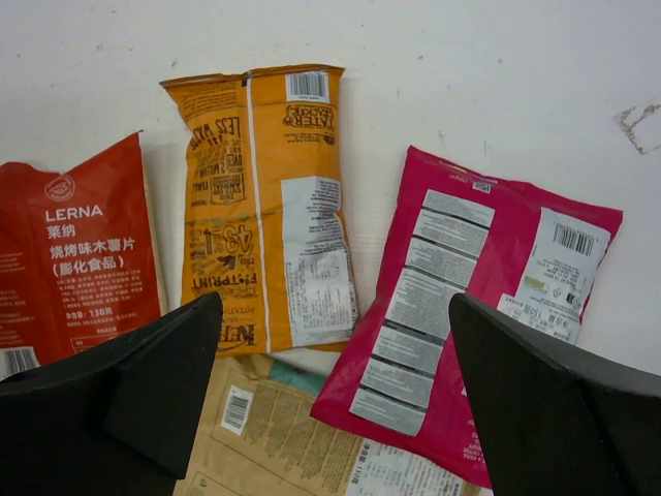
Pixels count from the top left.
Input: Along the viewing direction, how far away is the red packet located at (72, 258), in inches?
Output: approximately 14.1 in
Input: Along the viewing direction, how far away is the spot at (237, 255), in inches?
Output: approximately 14.4 in
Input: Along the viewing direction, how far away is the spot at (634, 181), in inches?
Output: approximately 14.3 in
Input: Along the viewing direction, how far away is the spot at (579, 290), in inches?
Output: approximately 13.0 in
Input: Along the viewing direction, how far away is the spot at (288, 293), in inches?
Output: approximately 14.0 in
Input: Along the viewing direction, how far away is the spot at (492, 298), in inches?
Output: approximately 13.1 in
